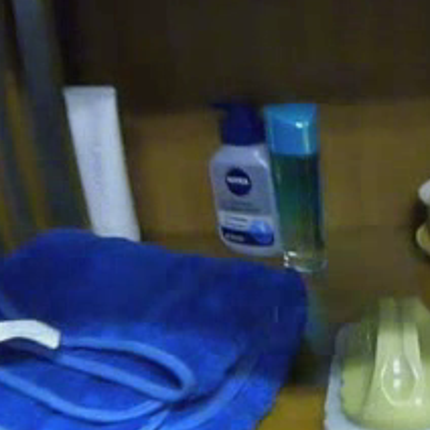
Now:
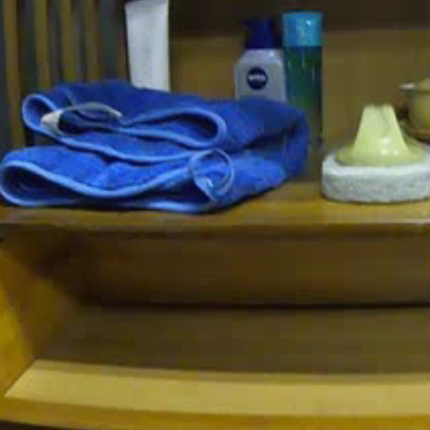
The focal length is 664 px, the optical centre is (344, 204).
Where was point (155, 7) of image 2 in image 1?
[100, 98]
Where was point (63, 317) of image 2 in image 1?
out of view
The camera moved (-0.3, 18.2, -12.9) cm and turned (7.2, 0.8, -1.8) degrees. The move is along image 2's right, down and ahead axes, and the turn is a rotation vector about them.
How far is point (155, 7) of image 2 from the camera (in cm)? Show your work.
In image 1: (100, 98)
Lens distortion: too large to triangulate
Depth by eye ≈ 59.9 cm
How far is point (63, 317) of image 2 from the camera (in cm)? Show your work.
In image 1: out of view, so can't triangulate
Depth by eye ≈ 46.9 cm
